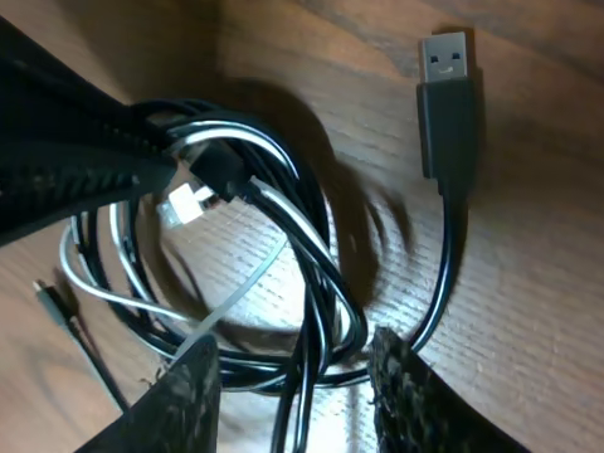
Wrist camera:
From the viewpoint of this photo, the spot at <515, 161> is 11.9 cm away.
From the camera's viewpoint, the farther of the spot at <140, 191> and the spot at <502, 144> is the spot at <140, 191>.
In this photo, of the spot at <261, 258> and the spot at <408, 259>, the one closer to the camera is the spot at <408, 259>.
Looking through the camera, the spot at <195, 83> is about 15.5 cm away.
